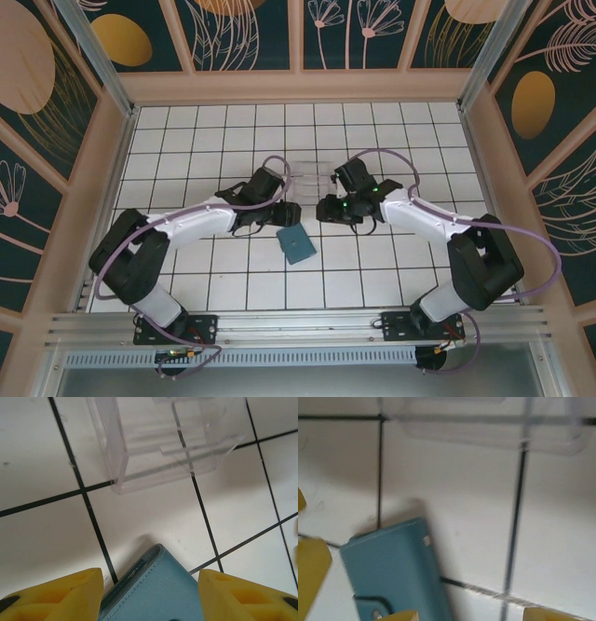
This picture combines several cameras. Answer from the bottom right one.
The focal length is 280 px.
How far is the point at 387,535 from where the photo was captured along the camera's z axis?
6.91 inches

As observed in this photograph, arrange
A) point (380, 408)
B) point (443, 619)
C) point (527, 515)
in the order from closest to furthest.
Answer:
point (527, 515)
point (443, 619)
point (380, 408)

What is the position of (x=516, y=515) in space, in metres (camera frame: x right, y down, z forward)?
(0.038, 0.004, 0.152)

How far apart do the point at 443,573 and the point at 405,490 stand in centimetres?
6.1

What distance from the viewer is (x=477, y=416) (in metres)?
0.156

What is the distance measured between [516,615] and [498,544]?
43mm

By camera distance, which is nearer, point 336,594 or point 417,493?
point 417,493

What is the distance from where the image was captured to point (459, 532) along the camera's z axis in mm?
172

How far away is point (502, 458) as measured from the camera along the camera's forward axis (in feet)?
0.501

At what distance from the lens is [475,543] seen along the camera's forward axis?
6.58 inches

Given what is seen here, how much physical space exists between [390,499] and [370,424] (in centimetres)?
5.2

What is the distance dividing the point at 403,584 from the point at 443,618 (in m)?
0.033

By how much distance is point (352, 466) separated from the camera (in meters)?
0.212

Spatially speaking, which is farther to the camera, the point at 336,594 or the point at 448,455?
the point at 336,594

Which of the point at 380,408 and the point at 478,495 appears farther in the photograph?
the point at 380,408

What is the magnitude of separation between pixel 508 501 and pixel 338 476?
0.137 m

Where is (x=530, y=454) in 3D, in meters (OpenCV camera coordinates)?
(0.044, -0.028, 0.144)

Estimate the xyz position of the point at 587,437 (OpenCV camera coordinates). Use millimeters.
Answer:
(66, -34, 129)

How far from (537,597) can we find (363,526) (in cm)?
13.3

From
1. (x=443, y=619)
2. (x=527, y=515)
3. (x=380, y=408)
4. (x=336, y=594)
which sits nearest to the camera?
(x=527, y=515)

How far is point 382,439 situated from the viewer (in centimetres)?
19.4

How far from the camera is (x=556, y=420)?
0.135 metres

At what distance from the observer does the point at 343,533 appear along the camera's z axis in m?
0.226
